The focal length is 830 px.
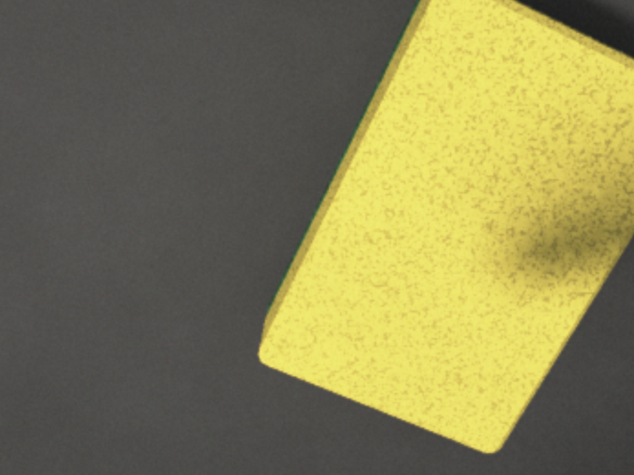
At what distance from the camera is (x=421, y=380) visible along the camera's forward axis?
0.22 m

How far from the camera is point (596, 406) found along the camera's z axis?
10.10 inches

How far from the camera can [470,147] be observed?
19.8cm

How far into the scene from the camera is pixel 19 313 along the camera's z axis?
0.822 feet

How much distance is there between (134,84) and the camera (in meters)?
0.22

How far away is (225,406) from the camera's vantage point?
261mm

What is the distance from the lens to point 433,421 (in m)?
0.23
